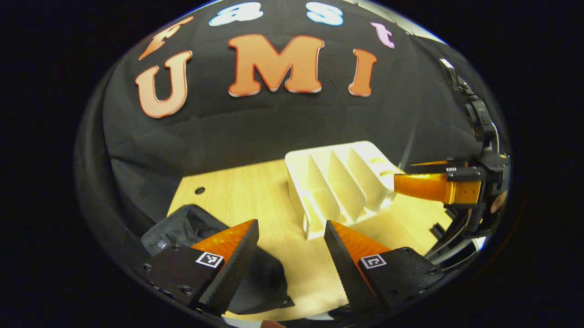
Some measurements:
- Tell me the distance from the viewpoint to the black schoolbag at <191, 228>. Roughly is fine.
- 36 cm
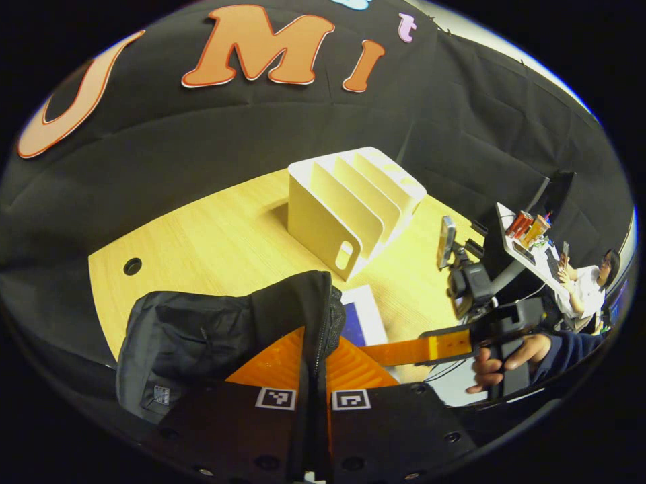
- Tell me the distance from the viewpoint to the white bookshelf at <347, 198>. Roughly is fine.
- 49 cm
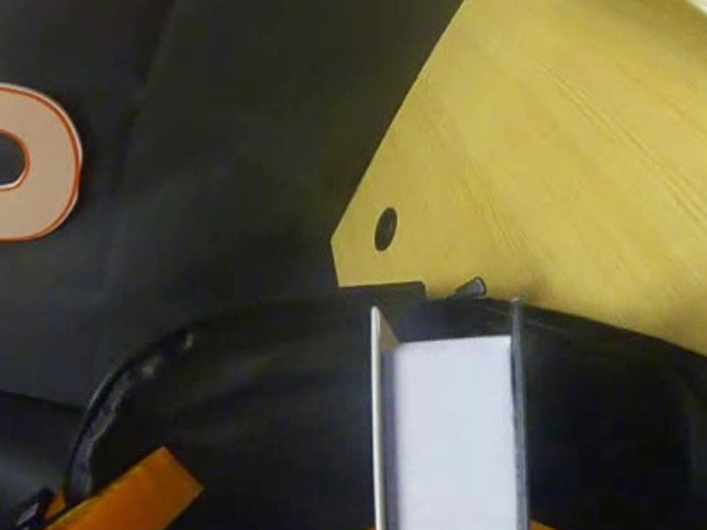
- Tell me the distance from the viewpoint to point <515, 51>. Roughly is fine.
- 47 cm
